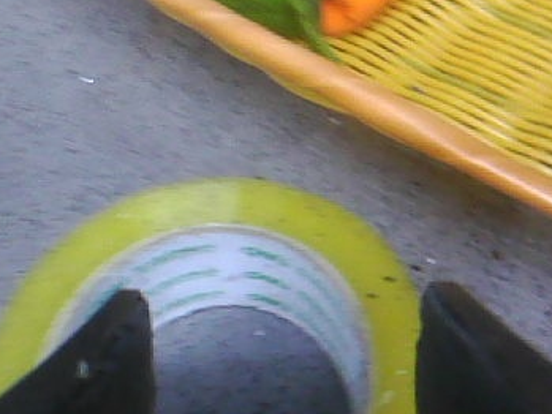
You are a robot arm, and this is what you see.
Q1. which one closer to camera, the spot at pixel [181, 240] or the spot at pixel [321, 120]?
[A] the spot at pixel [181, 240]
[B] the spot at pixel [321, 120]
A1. A

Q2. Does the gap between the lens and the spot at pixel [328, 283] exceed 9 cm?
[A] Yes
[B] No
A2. A

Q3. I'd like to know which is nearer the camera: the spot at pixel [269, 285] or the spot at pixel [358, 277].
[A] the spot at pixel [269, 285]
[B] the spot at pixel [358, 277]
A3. B

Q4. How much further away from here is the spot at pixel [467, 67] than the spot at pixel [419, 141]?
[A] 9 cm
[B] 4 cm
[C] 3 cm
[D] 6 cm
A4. A

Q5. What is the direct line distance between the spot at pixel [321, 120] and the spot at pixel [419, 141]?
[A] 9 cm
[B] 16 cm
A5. A

